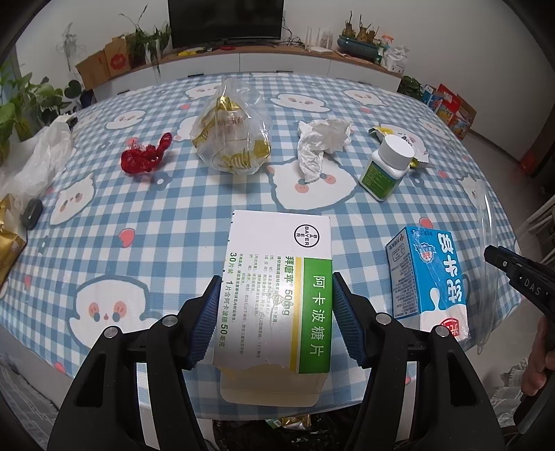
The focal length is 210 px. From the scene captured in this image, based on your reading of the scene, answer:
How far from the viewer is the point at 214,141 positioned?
0.642 ft

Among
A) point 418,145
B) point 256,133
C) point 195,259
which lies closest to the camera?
point 195,259

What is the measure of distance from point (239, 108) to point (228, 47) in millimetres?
1298

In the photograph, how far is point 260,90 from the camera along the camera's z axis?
1.175ft

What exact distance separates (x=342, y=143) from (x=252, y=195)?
12.2 centimetres

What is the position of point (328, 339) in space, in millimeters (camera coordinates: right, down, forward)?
(27, 57, 96)

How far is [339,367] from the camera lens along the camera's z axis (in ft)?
0.45

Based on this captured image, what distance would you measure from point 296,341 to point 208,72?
58.01 inches

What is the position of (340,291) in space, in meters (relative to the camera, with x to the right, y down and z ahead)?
(0.033, 0.032, 0.101)

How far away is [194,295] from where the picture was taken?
0.533 ft

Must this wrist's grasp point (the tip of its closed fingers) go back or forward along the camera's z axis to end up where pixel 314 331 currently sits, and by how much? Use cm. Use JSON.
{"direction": "back", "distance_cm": 3.2}

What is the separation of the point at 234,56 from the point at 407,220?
1.34m

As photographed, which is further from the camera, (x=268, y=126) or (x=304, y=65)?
(x=304, y=65)

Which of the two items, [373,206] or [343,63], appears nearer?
[373,206]

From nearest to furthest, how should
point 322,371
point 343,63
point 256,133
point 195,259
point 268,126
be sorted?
point 322,371, point 195,259, point 256,133, point 268,126, point 343,63

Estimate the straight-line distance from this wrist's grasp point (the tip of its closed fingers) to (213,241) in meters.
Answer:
0.08

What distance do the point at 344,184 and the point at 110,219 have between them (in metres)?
0.28

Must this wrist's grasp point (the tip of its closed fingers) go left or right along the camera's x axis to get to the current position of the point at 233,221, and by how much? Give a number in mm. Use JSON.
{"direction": "left", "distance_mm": 25}

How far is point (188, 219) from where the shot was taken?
0.651ft

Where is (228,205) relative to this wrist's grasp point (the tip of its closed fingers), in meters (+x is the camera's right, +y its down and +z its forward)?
(-0.047, -0.057, 0.079)

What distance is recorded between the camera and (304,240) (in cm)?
12.2

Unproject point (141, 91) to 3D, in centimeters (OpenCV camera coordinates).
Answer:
(-34.1, -34.6, 37.7)

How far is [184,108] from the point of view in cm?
31.3

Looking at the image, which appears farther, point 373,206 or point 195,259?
point 373,206

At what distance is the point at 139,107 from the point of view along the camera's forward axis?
32.7cm

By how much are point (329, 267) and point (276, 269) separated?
0.03 m

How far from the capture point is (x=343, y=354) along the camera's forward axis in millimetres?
144
